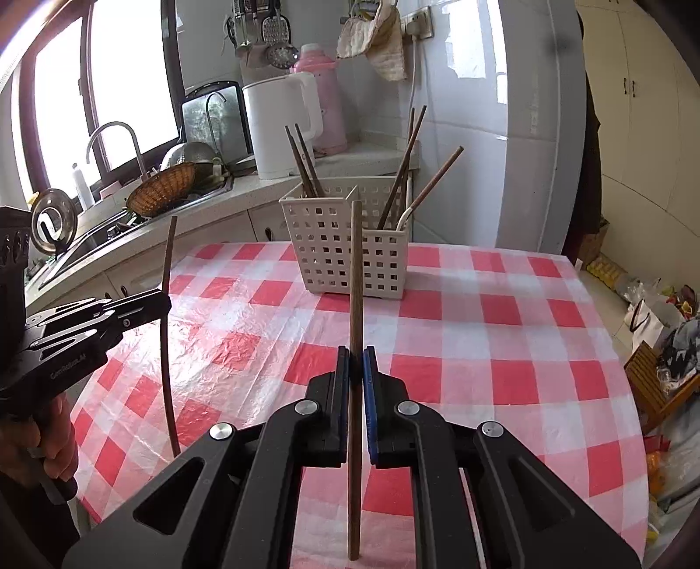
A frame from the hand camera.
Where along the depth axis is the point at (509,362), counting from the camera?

~26.1 cm

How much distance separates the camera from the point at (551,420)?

~19.5 cm

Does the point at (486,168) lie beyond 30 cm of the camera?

yes

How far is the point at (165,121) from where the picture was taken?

~81.9 cm

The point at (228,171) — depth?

~69.9 cm

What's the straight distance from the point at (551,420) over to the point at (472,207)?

~46.0 cm

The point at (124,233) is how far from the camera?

~52.2 cm

